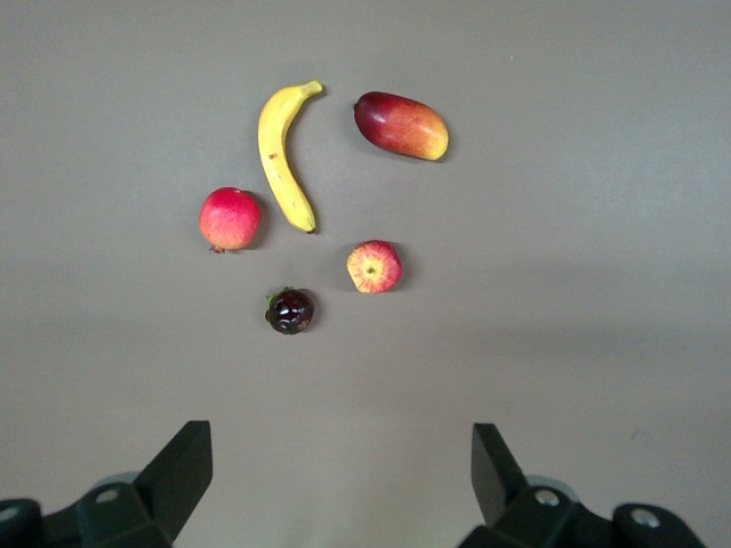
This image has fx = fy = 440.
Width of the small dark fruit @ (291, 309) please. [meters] 0.061 meters
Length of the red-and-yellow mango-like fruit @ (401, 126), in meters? 0.117 meters
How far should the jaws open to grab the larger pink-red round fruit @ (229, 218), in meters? 0.071 meters
